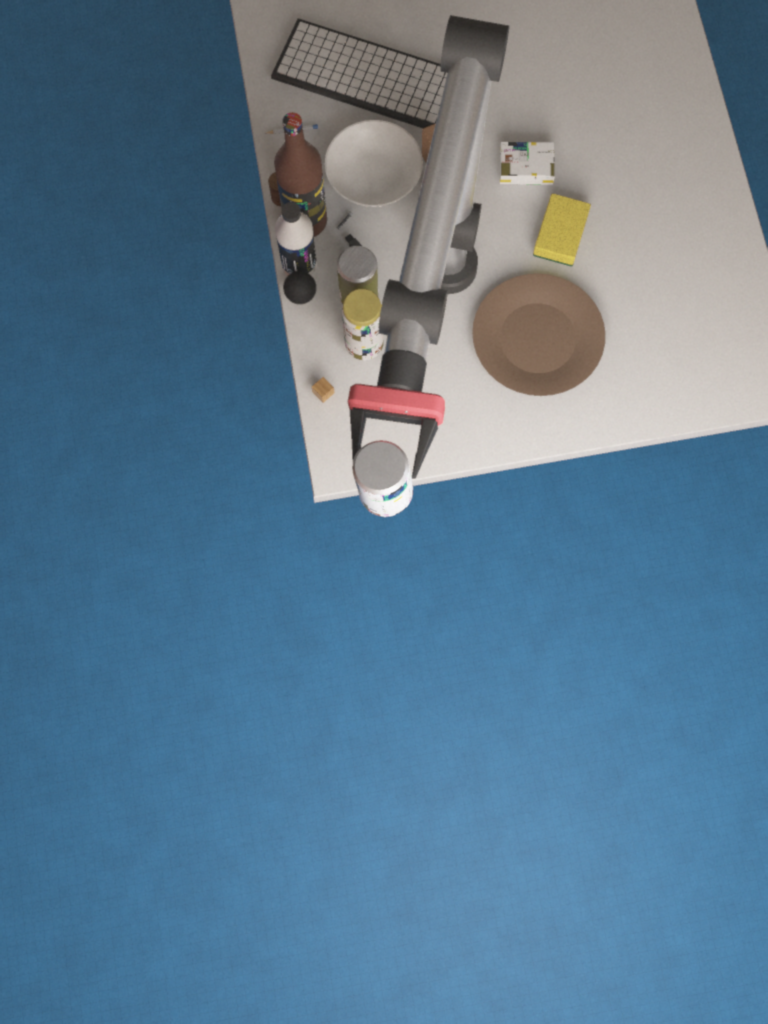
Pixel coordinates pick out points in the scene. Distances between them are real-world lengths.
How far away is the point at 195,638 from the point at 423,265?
135.4 centimetres

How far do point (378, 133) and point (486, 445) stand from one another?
60.4 centimetres

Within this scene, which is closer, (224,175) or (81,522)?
(81,522)

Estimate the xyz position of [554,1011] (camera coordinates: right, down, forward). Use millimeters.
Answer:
(349, 1024, 2643)

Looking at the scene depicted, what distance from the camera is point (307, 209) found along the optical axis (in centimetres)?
214.6

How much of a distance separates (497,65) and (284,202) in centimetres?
50.9

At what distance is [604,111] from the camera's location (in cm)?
230.6

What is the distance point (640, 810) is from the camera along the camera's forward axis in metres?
2.754

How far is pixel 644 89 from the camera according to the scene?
2.318 meters

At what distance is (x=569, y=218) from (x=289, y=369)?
100.9cm

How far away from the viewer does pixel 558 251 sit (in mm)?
2194

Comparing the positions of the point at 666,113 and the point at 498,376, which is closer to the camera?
the point at 498,376

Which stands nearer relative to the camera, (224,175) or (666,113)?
(666,113)

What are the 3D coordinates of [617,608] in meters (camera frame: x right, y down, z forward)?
(0.521, 0.215, 2.878)

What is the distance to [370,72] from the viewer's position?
231.5 cm

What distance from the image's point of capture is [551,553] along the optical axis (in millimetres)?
2915

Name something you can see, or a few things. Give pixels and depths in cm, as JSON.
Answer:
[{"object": "bottle", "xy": [295, 240], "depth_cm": 209.2}, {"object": "box", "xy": [527, 163], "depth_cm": 224.6}]

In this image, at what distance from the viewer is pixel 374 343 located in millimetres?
2116
